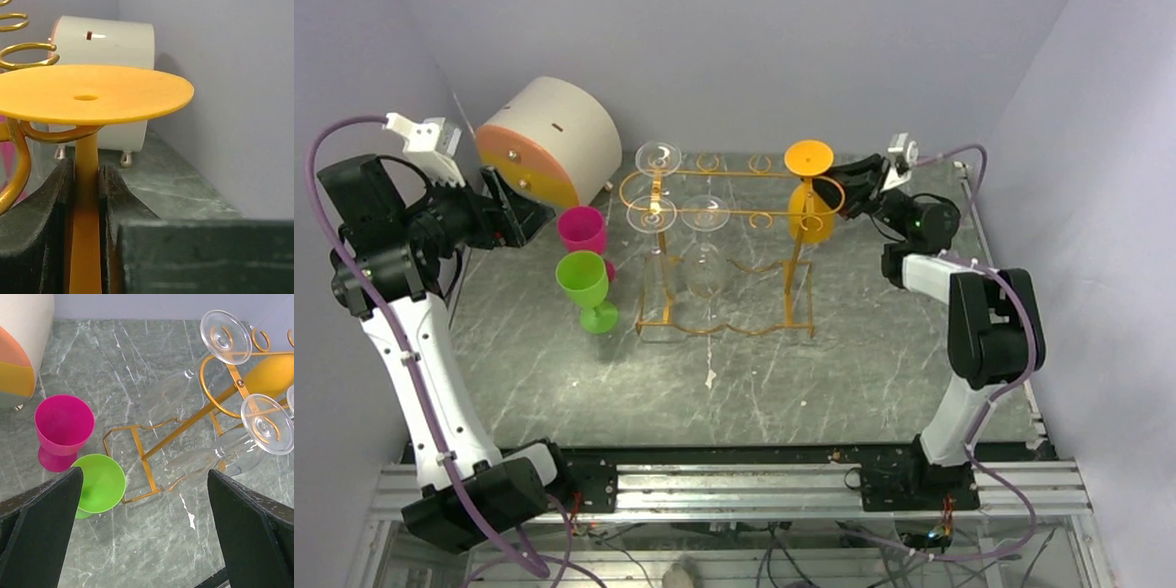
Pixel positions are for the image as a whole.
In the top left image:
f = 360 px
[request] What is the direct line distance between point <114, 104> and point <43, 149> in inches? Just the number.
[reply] 24.5
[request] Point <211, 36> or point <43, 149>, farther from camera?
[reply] point <43, 149>
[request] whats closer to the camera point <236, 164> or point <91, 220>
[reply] point <91, 220>
